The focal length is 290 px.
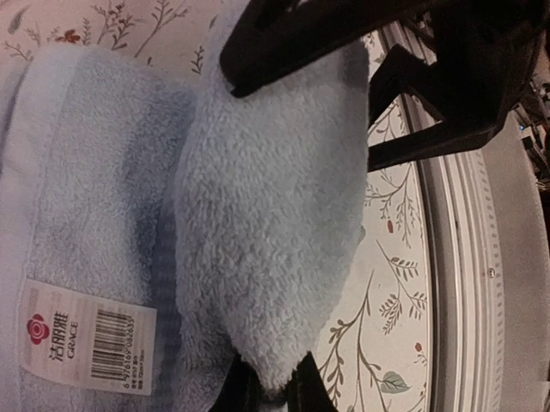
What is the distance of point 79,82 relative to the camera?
102mm

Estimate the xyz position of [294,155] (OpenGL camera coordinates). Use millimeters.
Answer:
(6, 12, -75)

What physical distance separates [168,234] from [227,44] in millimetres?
71

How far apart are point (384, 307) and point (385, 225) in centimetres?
5.2

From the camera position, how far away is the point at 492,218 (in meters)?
0.27

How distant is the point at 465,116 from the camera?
0.356ft

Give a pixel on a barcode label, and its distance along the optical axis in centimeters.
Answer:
(86, 340), 8.0 centimeters

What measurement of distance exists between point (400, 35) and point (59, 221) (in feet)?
1.14

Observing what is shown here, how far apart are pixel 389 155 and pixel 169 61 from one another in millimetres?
118

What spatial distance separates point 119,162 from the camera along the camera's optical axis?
10.5 cm

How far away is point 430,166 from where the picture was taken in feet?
0.75

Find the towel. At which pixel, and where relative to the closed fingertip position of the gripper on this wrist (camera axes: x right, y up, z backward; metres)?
(257, 215), offset (-0.004, 0.049, 0.022)

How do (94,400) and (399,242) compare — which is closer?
(94,400)

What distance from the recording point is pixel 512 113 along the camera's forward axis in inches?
20.45

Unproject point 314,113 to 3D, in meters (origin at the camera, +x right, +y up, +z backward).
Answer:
(0.012, 0.024, -0.078)

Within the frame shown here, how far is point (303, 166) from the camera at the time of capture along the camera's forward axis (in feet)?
0.25

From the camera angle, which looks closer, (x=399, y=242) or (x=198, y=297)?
(x=198, y=297)

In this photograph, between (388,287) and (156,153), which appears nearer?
(156,153)

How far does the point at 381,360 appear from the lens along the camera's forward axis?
149mm
